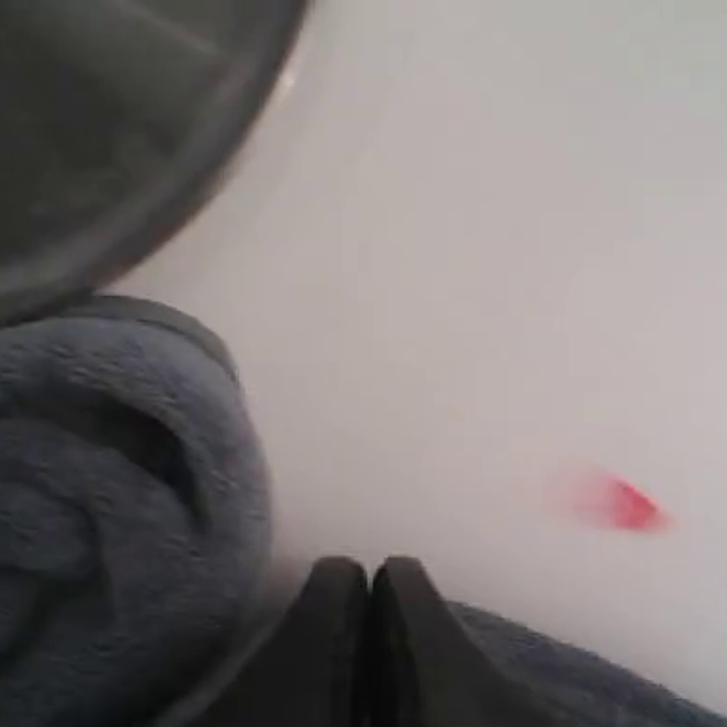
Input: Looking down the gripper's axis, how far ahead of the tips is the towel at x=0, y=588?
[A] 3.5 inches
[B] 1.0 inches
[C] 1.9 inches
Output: A
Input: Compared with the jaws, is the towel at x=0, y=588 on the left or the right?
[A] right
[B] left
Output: B
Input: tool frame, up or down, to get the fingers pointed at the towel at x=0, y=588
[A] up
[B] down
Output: B
